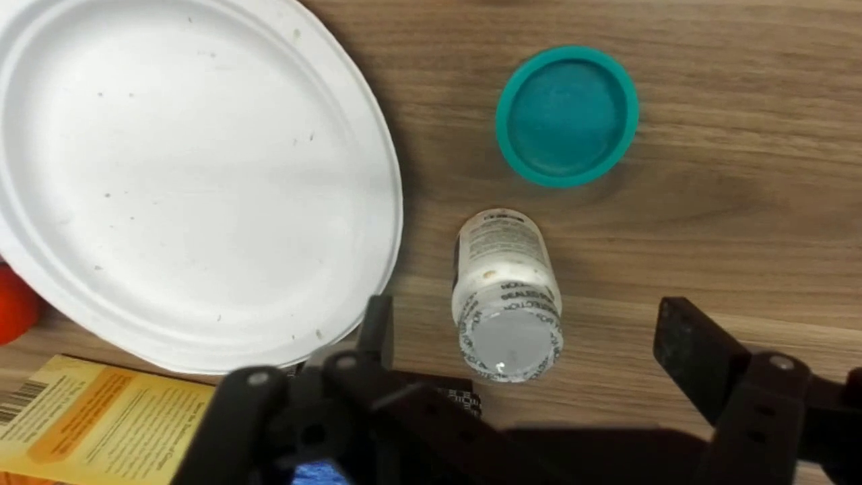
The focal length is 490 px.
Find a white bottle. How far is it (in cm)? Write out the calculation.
Position in the image: (507, 305)
Edges: (453, 297), (559, 293)
Apparent span = √((559 - 453)² + (297 - 293)²) = 106 px
Actual span ≈ 4.3 cm
Distance = focal length × actual span / apparent span = 490 × 4.3 / 106 = 19.9 cm
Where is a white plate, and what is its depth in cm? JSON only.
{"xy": [202, 182], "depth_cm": 25.6}
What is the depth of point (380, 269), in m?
0.260
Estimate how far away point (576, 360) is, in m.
0.294
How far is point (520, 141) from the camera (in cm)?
18.8
